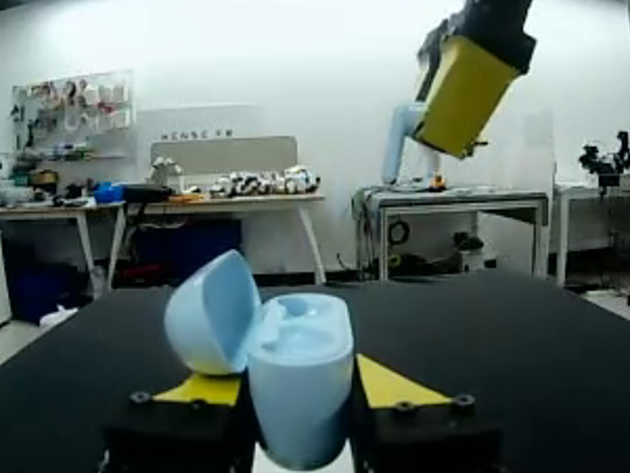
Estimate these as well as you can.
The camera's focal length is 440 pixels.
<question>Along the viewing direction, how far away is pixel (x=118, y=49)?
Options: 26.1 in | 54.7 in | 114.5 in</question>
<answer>114.5 in</answer>
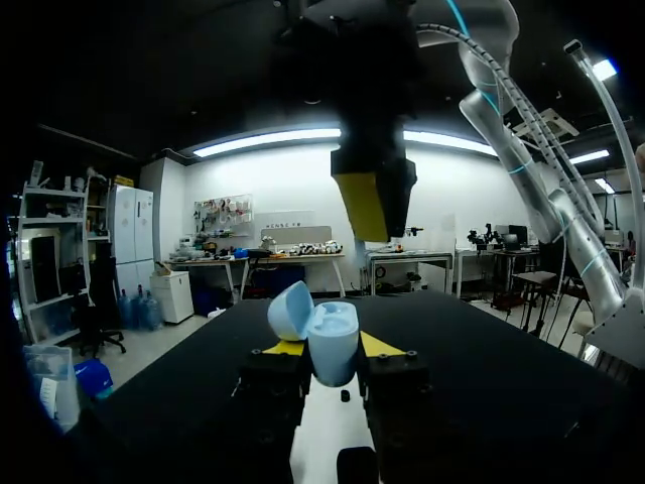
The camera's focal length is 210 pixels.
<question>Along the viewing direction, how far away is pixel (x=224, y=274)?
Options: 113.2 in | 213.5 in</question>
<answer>113.2 in</answer>
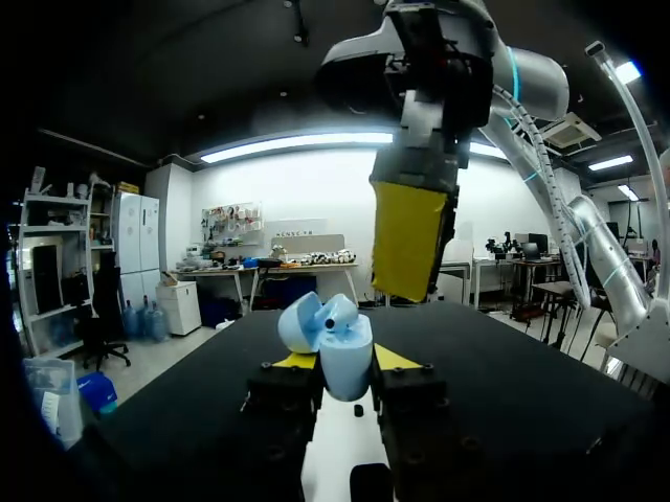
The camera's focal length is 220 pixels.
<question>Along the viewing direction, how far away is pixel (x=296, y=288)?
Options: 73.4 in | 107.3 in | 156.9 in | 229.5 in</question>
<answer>107.3 in</answer>
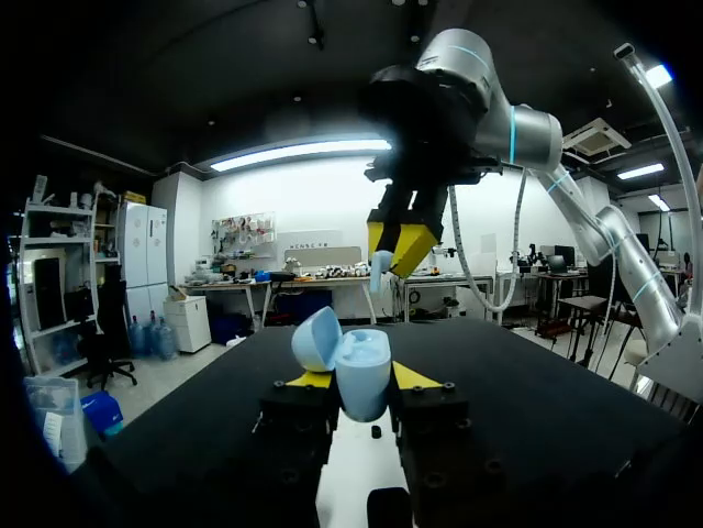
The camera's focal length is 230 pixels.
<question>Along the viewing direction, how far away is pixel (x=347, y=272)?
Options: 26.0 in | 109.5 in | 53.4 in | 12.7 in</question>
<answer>109.5 in</answer>
